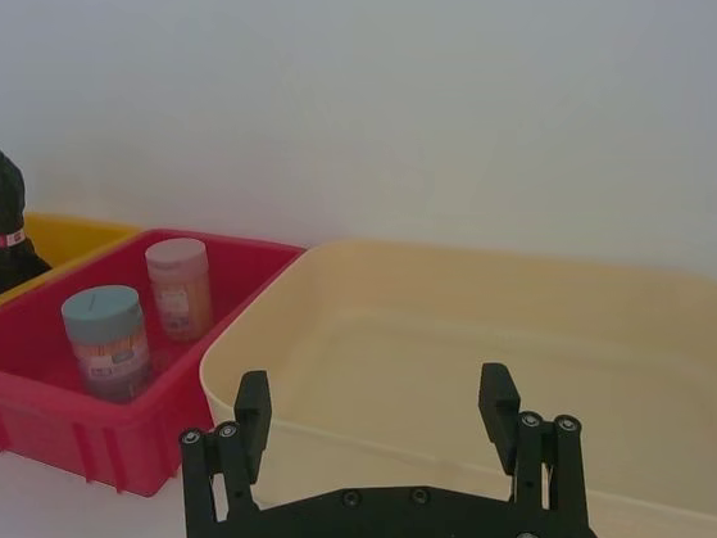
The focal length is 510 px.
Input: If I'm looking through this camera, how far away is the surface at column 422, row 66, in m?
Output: ~0.394 m
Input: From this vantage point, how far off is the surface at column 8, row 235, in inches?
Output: ~16.9 in
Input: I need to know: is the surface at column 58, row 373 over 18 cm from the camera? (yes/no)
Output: yes
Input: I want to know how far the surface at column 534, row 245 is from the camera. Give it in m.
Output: ~0.425 m
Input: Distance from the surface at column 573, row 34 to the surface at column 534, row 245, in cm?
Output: ~16.2 cm
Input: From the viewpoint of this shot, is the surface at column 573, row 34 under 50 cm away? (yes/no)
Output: yes
